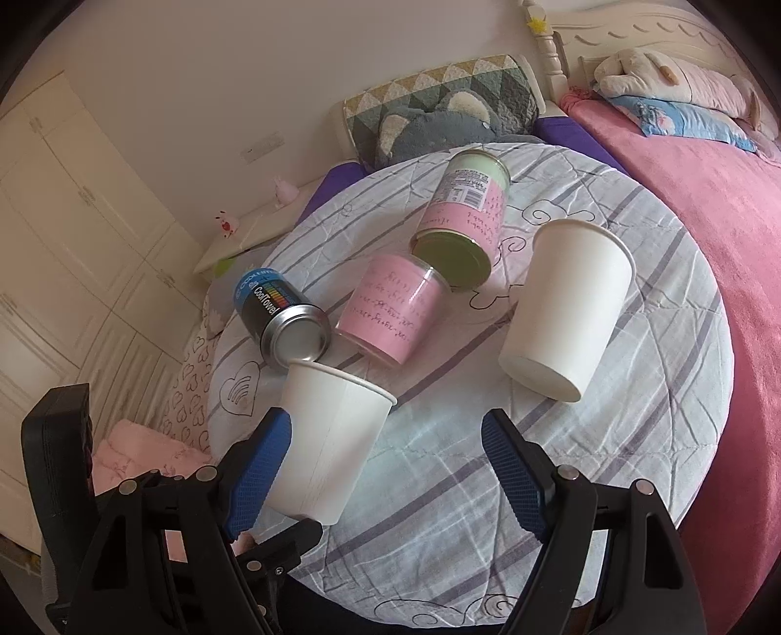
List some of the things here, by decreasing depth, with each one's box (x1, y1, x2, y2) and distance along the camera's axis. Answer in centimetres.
1. pink figurine: [215, 211, 239, 238], 144.1 cm
2. pink figurine: [274, 176, 300, 209], 124.4 cm
3. gray plush pillow: [203, 234, 287, 339], 120.3 cm
4. gray plush pillow: [375, 108, 496, 169], 76.4 cm
5. black cylindrical can: [233, 268, 331, 371], 22.7 cm
6. pink plastic cup: [335, 254, 450, 365], 19.6 cm
7. pink and green can: [411, 148, 511, 291], 19.4 cm
8. white paper cup: [266, 360, 397, 525], 15.4 cm
9. white paper cup: [499, 219, 635, 402], 13.1 cm

